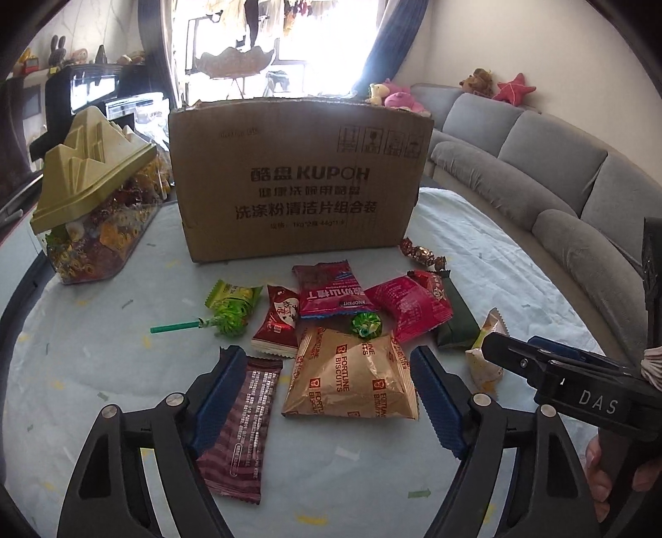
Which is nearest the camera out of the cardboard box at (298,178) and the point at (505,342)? The point at (505,342).
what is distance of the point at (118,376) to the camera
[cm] 13.4 centimetres.
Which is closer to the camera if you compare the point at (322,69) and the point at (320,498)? The point at (320,498).
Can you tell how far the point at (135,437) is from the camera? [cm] 5.1 centimetres.
